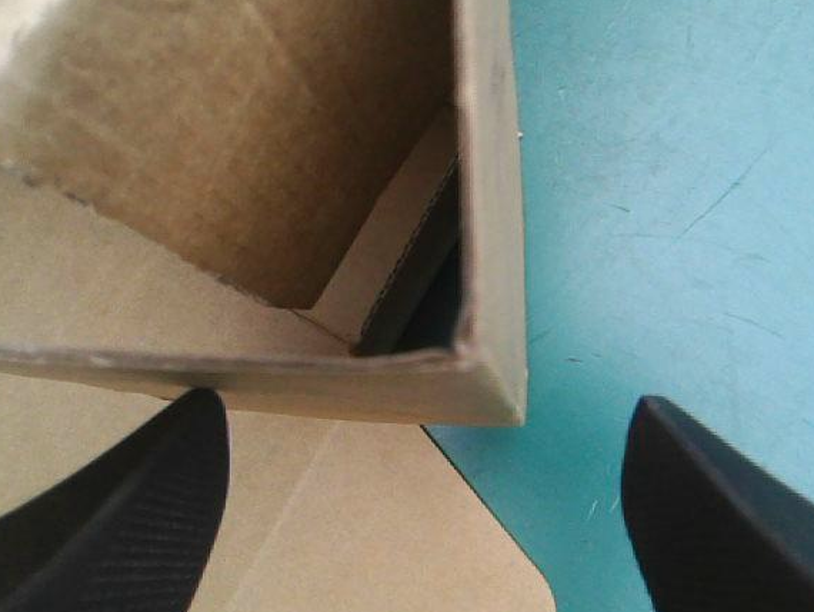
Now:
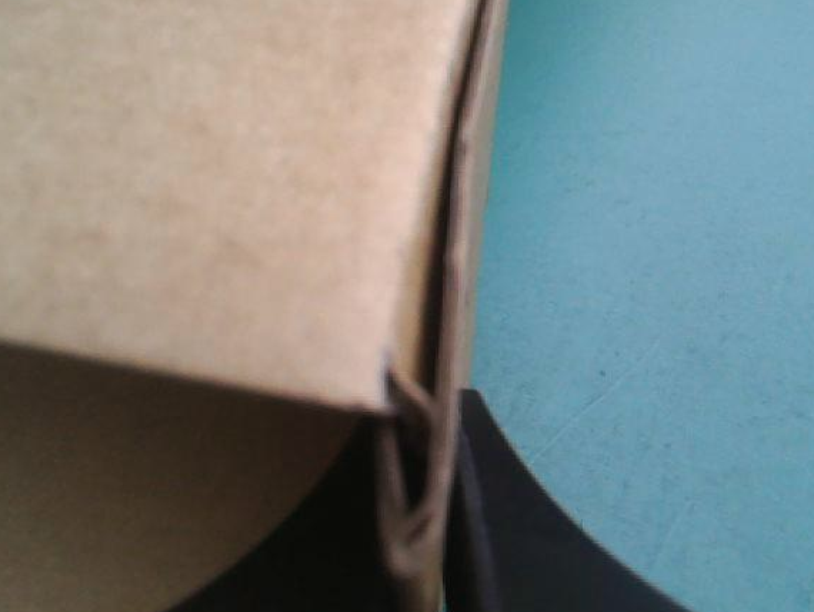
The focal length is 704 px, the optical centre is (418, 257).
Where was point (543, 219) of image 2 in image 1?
out of view
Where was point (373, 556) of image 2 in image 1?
on the gripper
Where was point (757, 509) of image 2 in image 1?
out of view
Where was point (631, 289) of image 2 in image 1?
out of view
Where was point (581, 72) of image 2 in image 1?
out of view
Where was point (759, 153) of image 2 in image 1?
out of view
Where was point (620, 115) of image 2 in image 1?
out of view
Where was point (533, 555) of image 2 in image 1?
on the gripper
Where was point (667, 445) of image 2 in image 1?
out of view
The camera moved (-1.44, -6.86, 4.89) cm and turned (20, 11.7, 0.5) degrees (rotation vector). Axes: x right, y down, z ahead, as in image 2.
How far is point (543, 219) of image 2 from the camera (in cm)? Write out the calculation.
In image 1: out of view, so can't triangulate
Depth by eye ≈ 27.9 cm
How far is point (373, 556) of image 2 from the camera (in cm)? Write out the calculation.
In image 1: it moves with the camera, so can't triangulate
Depth by eye ≈ 7.2 cm
